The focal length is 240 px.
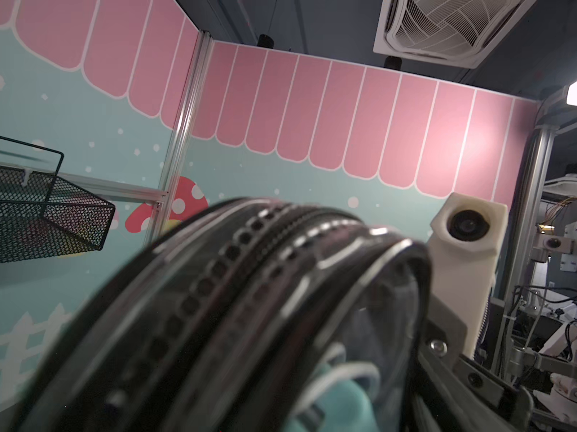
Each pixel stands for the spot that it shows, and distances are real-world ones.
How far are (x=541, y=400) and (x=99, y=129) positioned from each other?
5.659ft

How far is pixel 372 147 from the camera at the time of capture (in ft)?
2.226

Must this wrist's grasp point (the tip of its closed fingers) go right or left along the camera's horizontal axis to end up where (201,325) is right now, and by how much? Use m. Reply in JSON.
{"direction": "left", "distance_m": 0.024}

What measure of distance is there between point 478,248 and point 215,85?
2.840 feet

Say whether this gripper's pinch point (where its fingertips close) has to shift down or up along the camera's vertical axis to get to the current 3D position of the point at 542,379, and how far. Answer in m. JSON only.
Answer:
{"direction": "down", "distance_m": 0.600}

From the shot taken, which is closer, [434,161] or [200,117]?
[434,161]

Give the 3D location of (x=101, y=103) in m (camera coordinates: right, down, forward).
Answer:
(-0.423, -0.242, 0.577)

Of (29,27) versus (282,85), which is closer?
(29,27)

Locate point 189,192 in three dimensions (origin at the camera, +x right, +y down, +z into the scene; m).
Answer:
(-0.319, -0.074, 0.810)

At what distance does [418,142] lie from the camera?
653mm

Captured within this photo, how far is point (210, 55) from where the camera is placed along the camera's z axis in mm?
808

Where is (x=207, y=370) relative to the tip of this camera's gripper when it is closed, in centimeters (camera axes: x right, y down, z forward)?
(-2.2, -2.1, -4.9)

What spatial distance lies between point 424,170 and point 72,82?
2.757ft

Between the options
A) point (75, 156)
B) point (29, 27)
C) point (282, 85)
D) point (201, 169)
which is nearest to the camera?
point (29, 27)

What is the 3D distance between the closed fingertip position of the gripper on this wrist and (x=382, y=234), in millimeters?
57

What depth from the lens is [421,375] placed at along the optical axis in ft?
0.245

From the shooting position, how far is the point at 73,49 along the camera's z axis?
503 millimetres

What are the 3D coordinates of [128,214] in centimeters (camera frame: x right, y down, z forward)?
(-45.0, -0.6, 71.9)

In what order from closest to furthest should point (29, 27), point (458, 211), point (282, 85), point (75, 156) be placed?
point (458, 211), point (29, 27), point (75, 156), point (282, 85)

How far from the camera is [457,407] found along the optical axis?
0.196 ft

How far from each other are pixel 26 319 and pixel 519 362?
1134 mm

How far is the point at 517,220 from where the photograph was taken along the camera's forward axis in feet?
1.928

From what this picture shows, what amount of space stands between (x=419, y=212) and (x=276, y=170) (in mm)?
428

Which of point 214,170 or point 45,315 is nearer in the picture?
point 45,315

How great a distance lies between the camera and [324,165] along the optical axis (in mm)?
709

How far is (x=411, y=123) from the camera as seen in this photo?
0.658 metres

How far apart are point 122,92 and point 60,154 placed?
0.210 metres
